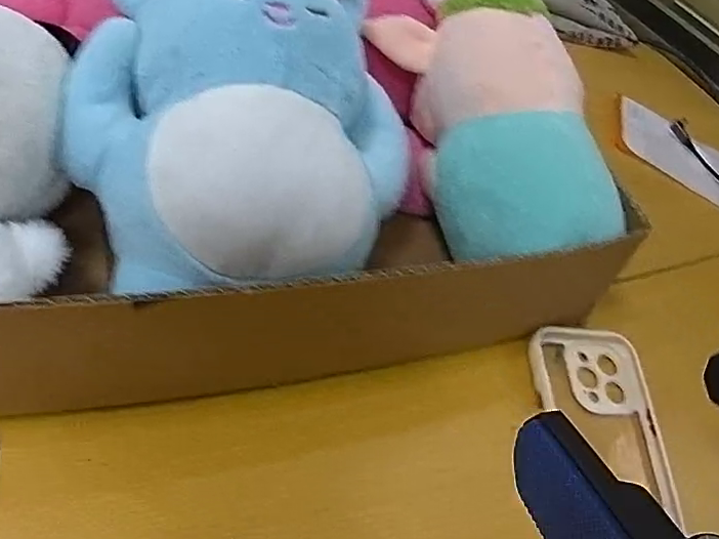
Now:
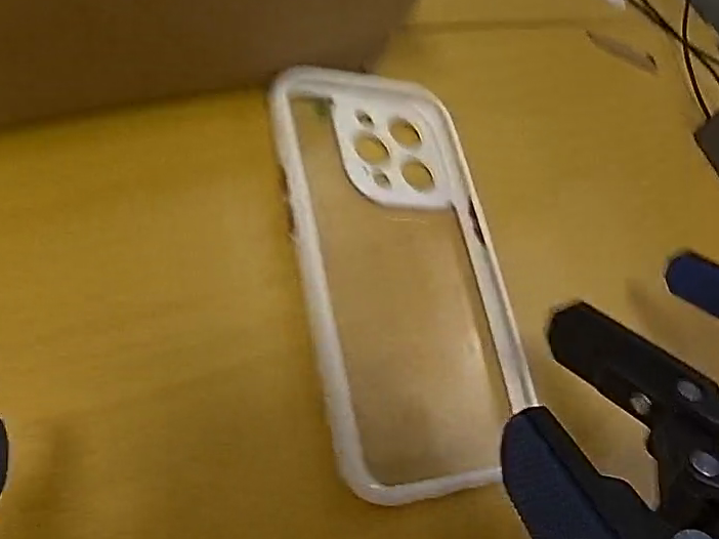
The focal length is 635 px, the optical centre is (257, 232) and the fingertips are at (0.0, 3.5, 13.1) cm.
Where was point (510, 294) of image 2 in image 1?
[672, 469]
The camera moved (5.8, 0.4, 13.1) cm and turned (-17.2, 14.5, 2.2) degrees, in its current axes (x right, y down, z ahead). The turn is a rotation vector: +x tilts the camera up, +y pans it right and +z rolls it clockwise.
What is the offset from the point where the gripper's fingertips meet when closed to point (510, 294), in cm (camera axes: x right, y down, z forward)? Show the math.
In image 1: (672, 469)
Lens distortion: too large to triangulate
Depth by eye ≈ 22.9 cm
Right of the camera ≈ 9.7 cm
Down from the camera ≈ 2.4 cm
Offset = (right, down, depth) - fingertips = (9.7, 2.4, 22.9) - (0.0, 3.5, 13.1) = (9.7, -1.1, 9.8) cm
Is that point where the fingertips would close? no
